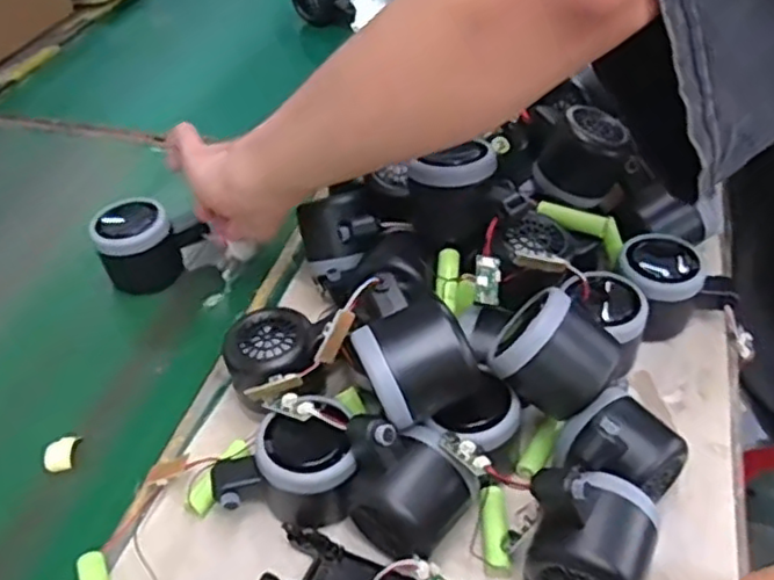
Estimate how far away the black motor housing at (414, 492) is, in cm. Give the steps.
Edge pixels: (368, 540), (460, 462)
Real size ≈ 6.4 cm
Size in the image = sqrt((460 - 368)^2 + (540 - 462)^2) = 121 px
Focal length ≈ 750 px
Distance from the camera = focal length * real size / size in the image = 750 * 6.4 / 121 = 39.7 cm
